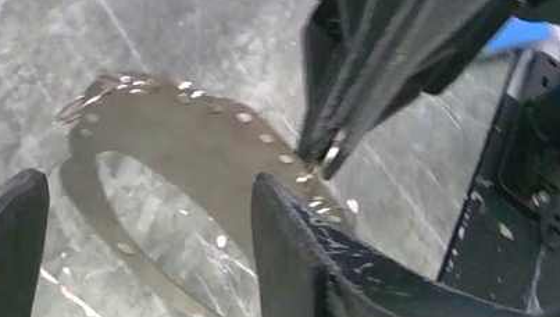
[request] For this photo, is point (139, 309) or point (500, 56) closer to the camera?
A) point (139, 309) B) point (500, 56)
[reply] A
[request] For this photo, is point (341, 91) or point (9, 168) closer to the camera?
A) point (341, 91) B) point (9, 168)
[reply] A
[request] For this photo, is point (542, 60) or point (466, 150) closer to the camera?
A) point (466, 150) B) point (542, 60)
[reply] A
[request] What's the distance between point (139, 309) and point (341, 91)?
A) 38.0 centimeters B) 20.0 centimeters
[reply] B
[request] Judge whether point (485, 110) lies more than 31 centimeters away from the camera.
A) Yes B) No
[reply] A
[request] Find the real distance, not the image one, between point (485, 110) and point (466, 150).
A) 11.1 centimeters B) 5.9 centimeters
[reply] B
